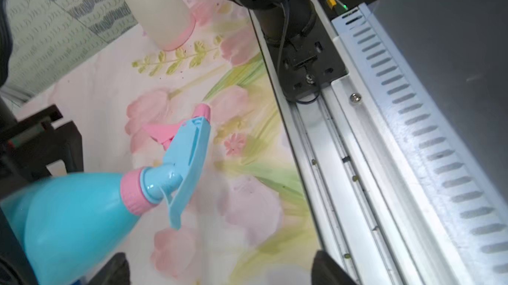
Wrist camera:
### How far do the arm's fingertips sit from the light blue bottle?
13.9 centimeters

